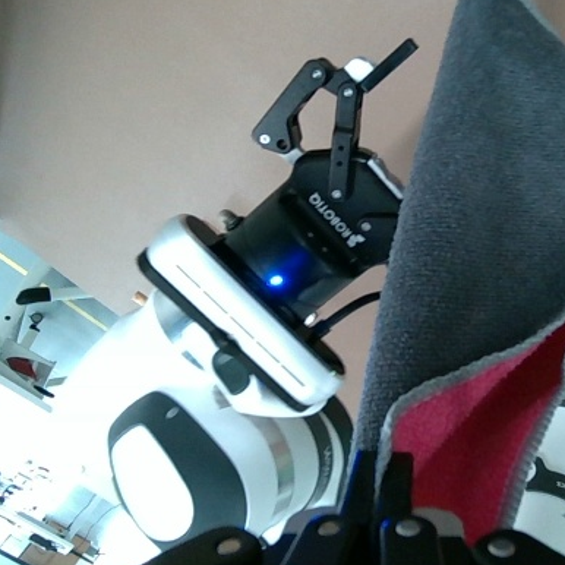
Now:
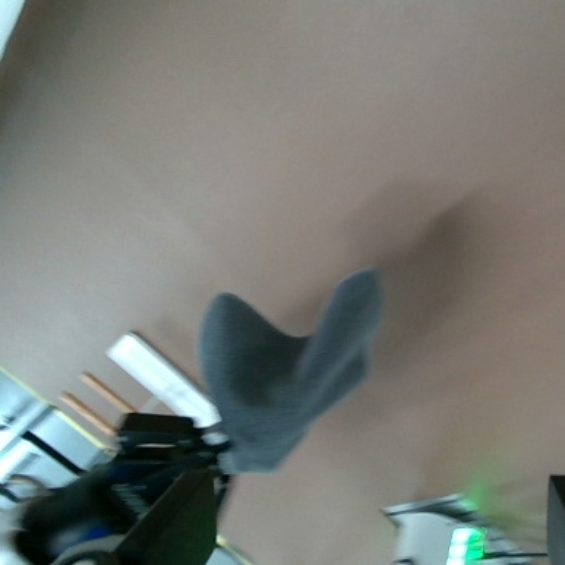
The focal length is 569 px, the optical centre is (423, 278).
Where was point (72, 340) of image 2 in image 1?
[139, 245]
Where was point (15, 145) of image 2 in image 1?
out of view
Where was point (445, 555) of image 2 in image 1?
out of view
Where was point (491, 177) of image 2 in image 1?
out of view
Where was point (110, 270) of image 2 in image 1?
[167, 147]
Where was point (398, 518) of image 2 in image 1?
hidden
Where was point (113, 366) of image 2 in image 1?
hidden
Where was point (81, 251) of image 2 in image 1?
[132, 128]
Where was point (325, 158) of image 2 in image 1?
out of view
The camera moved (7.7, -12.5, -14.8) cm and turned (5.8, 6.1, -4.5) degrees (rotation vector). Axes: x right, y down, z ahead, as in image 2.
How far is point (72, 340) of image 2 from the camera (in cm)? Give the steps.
Same point in image 1: (139, 245)
Lens distortion: small
Corrected for the turn = (139, 245) rotated by (-5.8, -6.1, 4.5) degrees = (61, 276)
Shift in y = 276 − 340 = -64 px
Pixels from centre = 276 − 278 = -2 px
Depth = (focal length × move down − pixels from centre × move ahead) / shift = (569 × (-12.5) − (-2) × (-14.8)) / (-64) = (-7112.5 − 29.6) / (-64) = -7142.1 / (-64) = 111.6 cm
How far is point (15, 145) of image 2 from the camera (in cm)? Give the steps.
Same point in image 1: out of view, so can't triangulate
Depth by eye ≈ 82.4 cm
